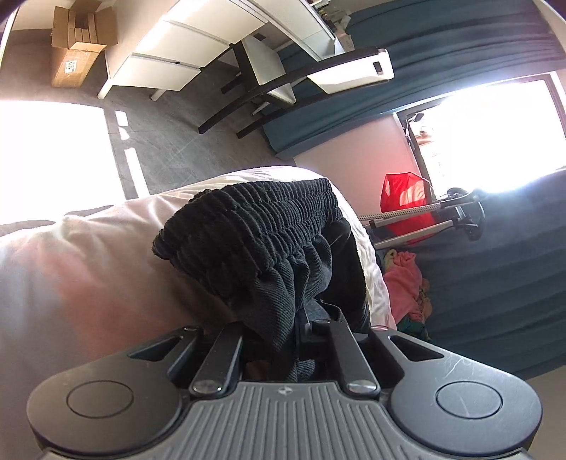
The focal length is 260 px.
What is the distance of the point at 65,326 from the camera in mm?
127

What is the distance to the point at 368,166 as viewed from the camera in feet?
5.511

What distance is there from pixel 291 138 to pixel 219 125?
54.1 cm

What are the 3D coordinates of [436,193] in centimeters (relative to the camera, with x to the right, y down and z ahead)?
(101.5, -36.2, 155.9)

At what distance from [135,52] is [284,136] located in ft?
4.081

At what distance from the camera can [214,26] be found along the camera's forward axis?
2.165 feet

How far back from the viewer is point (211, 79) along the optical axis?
4.614 ft

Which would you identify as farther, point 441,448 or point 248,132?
point 248,132

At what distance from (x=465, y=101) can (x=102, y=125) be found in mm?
2090

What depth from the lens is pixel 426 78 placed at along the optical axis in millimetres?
1240

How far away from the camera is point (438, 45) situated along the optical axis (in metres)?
1.126

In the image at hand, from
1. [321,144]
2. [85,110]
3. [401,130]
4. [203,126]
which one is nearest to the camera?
[85,110]

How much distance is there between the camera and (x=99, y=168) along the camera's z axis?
74.6 centimetres

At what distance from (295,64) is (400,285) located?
1.607m

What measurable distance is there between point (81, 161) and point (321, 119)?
142.5 centimetres

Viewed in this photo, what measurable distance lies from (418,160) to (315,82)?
92.7 centimetres

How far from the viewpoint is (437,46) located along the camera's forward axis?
113.7cm

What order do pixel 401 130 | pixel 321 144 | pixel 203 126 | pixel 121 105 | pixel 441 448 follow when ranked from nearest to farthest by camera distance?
1. pixel 441 448
2. pixel 121 105
3. pixel 203 126
4. pixel 401 130
5. pixel 321 144

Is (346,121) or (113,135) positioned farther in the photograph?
(346,121)

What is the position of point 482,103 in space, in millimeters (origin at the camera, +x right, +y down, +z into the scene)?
(1354, -985, 1247)

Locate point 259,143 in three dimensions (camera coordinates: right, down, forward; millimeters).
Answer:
(-182, -704, 1717)

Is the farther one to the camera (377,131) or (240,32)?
(377,131)

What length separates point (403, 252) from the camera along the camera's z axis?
1595mm
